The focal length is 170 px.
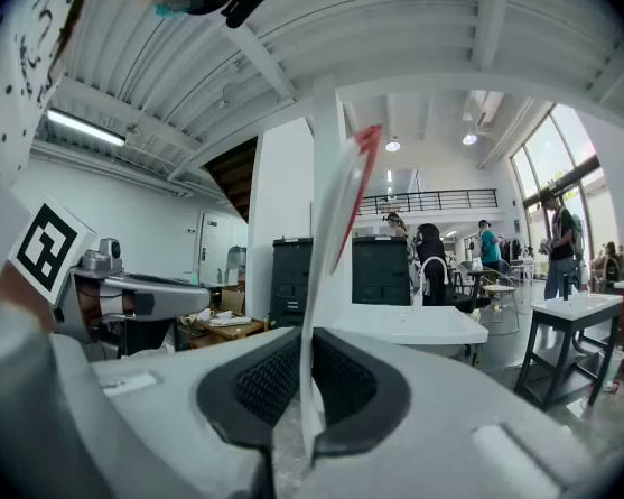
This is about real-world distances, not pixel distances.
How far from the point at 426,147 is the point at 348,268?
22.670ft

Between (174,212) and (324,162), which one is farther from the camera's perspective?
(174,212)

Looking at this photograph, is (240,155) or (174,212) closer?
(240,155)

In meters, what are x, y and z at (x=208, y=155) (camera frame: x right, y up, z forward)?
(-1.492, 1.352, 2.015)

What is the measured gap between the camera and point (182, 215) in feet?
10.43

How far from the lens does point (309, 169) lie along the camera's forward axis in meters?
2.84

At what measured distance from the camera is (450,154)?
474.4cm

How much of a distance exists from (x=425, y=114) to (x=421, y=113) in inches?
4.71

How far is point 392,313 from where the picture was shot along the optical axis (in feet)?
3.15

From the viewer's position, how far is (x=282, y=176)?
203.5cm

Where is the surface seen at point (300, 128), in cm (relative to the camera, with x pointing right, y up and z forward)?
(-19.1, 210.6, 254.6)

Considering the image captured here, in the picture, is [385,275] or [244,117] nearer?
[385,275]

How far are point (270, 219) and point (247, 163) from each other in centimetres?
125.6

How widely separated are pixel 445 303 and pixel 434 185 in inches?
244.65

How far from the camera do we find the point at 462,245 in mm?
4828

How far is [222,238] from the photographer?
4.02m

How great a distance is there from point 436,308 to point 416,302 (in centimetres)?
16.8

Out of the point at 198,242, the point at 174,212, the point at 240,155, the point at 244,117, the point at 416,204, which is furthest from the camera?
the point at 416,204

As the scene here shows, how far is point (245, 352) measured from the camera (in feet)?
0.24

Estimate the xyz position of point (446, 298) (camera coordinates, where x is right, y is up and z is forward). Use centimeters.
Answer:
(107.5, -40.4, 112.9)

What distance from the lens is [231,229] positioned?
4.23 m

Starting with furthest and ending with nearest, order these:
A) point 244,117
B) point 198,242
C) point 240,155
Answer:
point 198,242, point 240,155, point 244,117

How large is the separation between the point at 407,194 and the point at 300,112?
5667 millimetres
